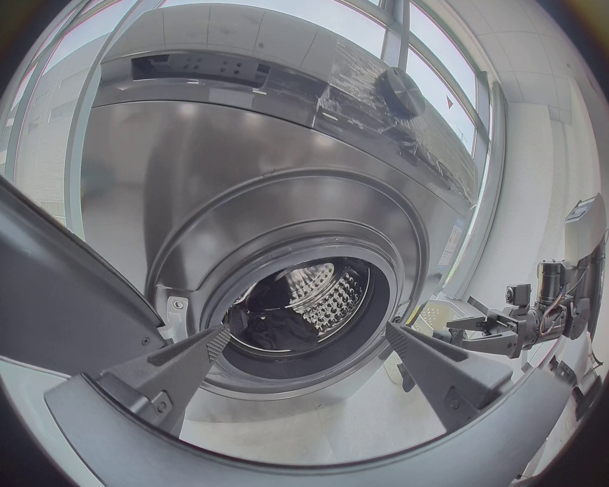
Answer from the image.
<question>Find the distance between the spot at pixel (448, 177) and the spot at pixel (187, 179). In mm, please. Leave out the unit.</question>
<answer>308</answer>
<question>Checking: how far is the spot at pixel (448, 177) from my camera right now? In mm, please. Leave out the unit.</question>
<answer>180</answer>
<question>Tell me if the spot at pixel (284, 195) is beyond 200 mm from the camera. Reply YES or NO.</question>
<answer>NO</answer>
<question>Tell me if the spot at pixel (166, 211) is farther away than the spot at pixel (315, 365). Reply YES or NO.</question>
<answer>NO</answer>
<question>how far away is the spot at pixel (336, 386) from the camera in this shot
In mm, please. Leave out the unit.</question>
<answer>353</answer>
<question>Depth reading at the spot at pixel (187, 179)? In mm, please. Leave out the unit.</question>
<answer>105</answer>
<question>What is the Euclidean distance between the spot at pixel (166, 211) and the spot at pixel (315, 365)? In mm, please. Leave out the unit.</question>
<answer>377</answer>
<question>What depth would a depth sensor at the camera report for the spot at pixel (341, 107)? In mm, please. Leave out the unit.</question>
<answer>112</answer>
